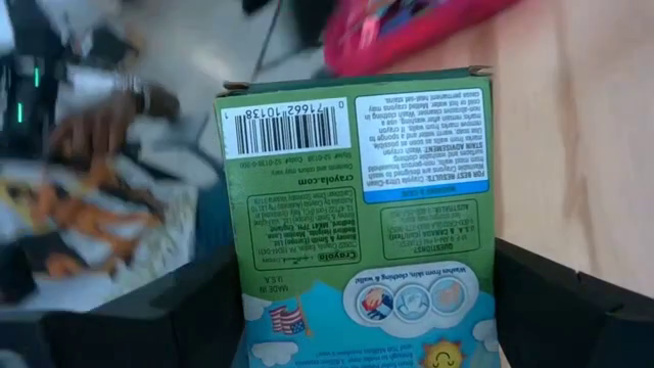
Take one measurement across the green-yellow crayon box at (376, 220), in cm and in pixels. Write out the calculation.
True span ≈ 6.6 cm
Edges: (233, 224), (493, 217)
Apparent span = √((493 − 233)² + (224 − 217)²) = 260 px
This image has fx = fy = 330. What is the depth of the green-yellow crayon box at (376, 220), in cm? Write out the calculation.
Distance from the camera = focal length × true span ÷ apparent span = 330 × 6.6 ÷ 260 = 8.4 cm
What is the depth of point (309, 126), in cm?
8.3
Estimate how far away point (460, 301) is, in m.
0.09
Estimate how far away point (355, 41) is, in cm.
38.1
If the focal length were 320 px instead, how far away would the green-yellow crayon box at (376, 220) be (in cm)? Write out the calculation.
Distance from the camera = focal length × true span ÷ apparent span = 320 × 6.6 ÷ 260 = 8.1 cm
